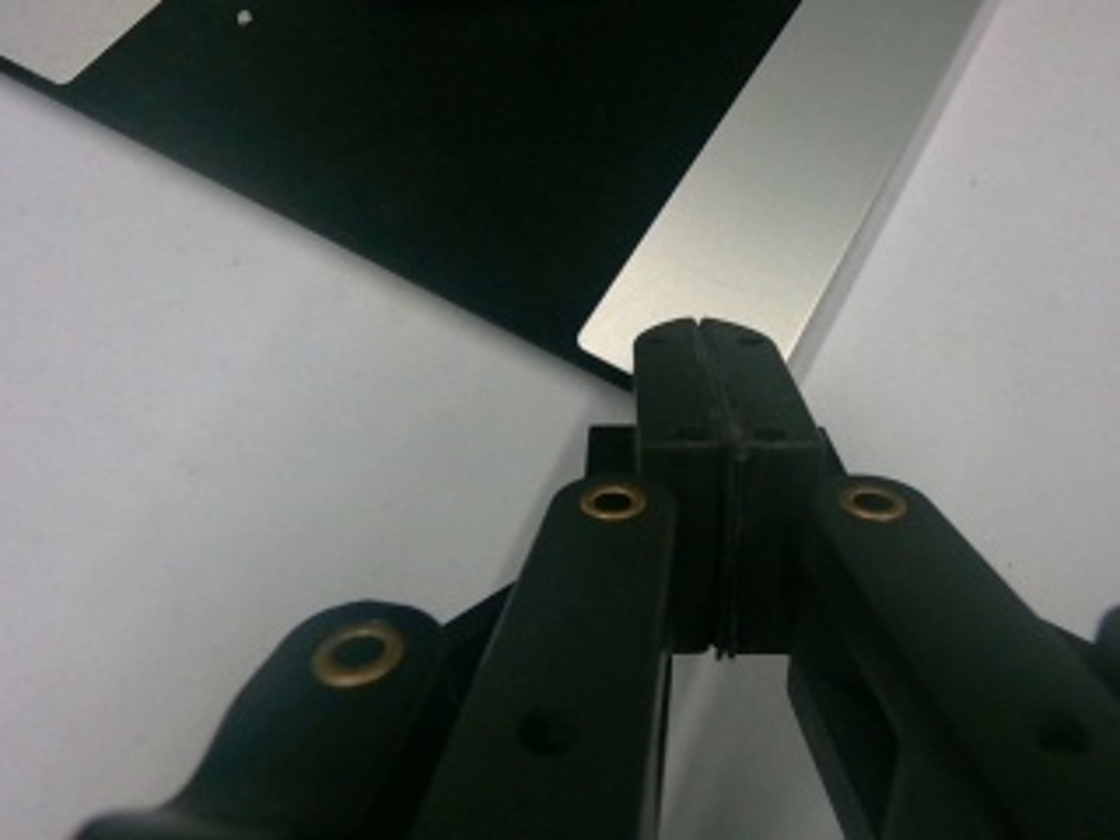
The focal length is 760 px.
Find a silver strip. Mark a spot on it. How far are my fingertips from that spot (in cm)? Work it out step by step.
Where the fingertips would meet: pixel (685, 387), depth ≈ 10.8 cm
Silver strip: pixel (768, 194), depth ≈ 13.0 cm
Forward = object depth − fingertip depth = 13.0 − 10.8 = 2.2 cm
Right of the fingertips ≈ 1.5 cm
Down from the fingertips ≈ -3.4 cm
Distance = √(forward² + right² + down²) = √(2.2² + 1.5² + (-3.4)²) = 4.3 cm
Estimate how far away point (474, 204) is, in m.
0.126
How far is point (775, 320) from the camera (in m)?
0.120
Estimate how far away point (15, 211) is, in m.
0.126
